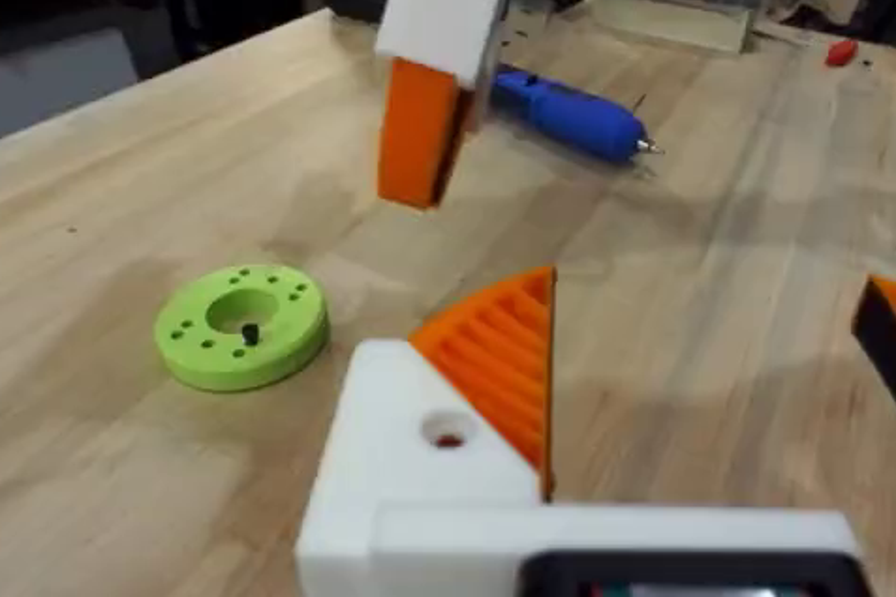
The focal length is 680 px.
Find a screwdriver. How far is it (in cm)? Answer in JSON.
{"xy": [590, 124], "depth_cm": 56.6}
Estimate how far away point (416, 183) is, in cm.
24.8
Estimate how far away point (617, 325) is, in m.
0.423
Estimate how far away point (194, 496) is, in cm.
31.3
